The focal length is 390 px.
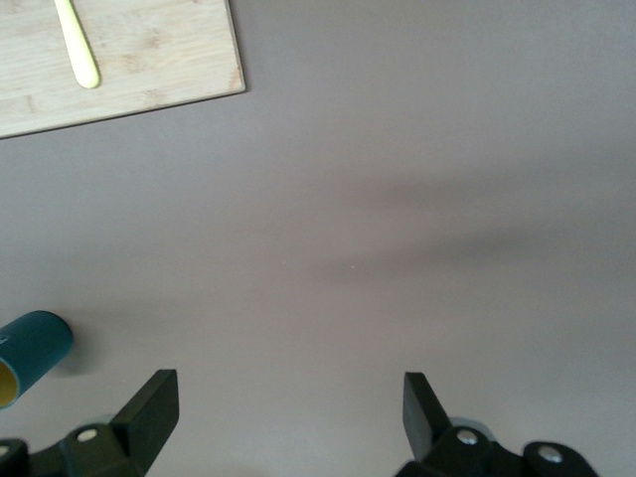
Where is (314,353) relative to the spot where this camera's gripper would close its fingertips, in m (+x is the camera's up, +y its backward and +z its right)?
(-0.092, -0.351, 0.003)

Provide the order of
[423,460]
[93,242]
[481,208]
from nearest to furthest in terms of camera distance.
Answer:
1. [423,460]
2. [481,208]
3. [93,242]

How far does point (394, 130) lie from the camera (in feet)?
1.409

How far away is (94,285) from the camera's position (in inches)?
19.66

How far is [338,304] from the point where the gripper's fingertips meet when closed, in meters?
0.331

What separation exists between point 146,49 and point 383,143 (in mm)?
273

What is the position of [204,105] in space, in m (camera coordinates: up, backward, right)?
(0.151, -0.431, -0.131)

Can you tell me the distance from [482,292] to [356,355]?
0.181 m

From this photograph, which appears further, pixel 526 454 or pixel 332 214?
pixel 332 214

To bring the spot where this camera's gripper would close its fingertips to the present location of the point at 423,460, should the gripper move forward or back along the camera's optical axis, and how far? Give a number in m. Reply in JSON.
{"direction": "back", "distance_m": 0.070}

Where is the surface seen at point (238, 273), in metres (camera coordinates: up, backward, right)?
(-0.043, -0.486, -0.103)

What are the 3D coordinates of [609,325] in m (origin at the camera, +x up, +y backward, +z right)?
(-0.109, -0.484, 0.368)

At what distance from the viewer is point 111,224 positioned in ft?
1.558

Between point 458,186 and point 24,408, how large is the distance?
0.681m

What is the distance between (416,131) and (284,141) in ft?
0.488

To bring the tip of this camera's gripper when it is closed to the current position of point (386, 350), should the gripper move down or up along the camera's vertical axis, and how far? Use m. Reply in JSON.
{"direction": "down", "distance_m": 0.086}

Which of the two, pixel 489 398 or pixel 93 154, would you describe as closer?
pixel 93 154

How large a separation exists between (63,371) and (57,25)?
1.454ft

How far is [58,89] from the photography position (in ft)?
1.377

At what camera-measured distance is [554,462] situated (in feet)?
0.301

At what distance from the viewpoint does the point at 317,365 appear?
1.703 ft

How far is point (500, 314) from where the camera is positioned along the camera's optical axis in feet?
1.597

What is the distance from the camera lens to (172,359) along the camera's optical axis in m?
0.526

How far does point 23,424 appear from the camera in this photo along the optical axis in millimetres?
569

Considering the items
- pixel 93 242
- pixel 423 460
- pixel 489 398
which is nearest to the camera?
pixel 423 460

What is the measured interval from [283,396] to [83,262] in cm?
31.9

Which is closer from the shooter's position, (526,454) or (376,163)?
(526,454)
